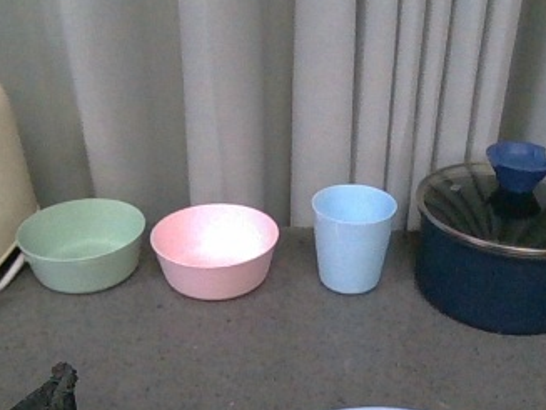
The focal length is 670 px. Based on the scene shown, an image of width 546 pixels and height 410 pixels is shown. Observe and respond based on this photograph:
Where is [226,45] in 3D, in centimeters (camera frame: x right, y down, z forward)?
(-4.3, -14.8, 63.3)

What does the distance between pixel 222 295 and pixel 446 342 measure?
0.200 m

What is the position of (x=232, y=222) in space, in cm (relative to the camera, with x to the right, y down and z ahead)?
(-4.0, 1.8, 67.1)

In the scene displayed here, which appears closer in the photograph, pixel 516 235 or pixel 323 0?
pixel 516 235

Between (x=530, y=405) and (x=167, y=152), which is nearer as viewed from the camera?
(x=530, y=405)

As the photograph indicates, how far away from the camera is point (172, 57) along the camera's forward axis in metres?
0.674

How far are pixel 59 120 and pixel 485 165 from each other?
0.444 m

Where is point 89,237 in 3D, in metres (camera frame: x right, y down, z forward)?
(-0.188, 0.034, 0.685)

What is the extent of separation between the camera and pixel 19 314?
589mm

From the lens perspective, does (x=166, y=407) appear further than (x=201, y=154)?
No

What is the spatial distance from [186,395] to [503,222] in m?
0.295

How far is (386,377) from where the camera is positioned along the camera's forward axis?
51.1 centimetres

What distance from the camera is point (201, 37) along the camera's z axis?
0.627m

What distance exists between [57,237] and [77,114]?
0.437 feet

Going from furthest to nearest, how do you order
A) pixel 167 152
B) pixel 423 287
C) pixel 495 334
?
pixel 167 152 > pixel 423 287 > pixel 495 334

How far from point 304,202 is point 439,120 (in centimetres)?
16.6

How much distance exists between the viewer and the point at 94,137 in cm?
69.1

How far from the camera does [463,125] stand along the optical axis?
0.667m

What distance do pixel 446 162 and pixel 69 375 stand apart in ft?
2.101

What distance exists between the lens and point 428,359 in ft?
1.743

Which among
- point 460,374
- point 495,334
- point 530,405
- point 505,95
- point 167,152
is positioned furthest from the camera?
point 167,152

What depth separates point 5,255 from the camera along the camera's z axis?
2.094ft

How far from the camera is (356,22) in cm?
63.0
